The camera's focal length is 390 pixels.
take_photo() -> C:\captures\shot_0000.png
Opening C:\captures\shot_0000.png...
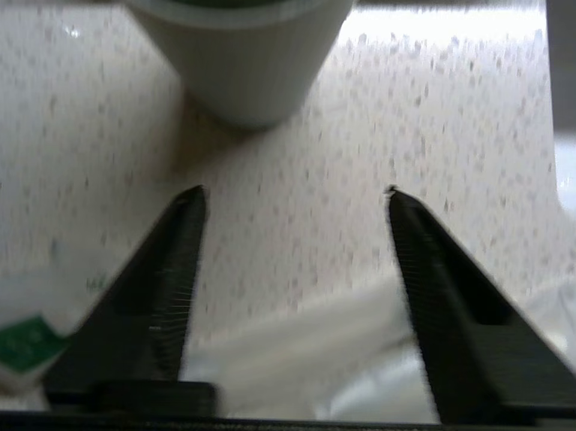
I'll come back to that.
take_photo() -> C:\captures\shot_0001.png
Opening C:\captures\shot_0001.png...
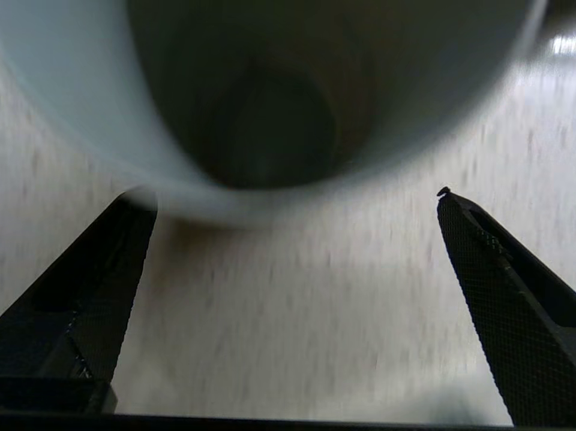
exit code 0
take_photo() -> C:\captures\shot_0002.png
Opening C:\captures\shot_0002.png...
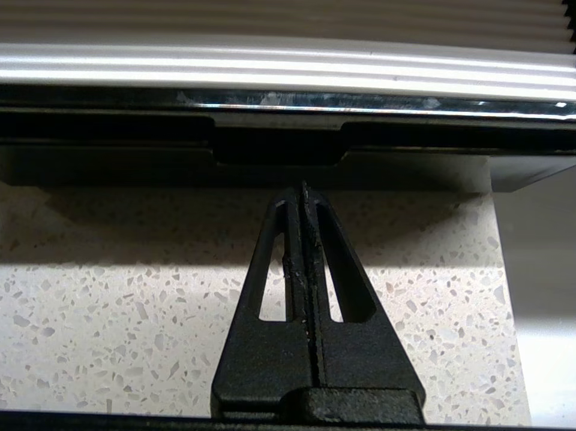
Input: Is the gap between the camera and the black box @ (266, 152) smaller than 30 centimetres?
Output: yes
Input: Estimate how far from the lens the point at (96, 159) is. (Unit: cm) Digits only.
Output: 13.4
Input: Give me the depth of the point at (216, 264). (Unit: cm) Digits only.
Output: 17.1
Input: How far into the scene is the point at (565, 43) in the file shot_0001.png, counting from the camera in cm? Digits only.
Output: 17.1
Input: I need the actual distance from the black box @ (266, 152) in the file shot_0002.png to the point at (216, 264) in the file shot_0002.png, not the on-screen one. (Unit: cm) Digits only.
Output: 5.8
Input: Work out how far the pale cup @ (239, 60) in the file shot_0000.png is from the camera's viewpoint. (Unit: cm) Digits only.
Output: 10.7
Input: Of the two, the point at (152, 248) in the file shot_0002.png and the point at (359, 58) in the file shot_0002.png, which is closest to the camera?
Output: point at (359, 58) in the file shot_0002.png
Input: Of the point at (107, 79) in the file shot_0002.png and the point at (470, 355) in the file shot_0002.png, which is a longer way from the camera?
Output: point at (470, 355) in the file shot_0002.png
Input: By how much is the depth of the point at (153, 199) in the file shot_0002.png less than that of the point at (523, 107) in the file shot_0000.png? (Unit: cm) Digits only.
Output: 2.7
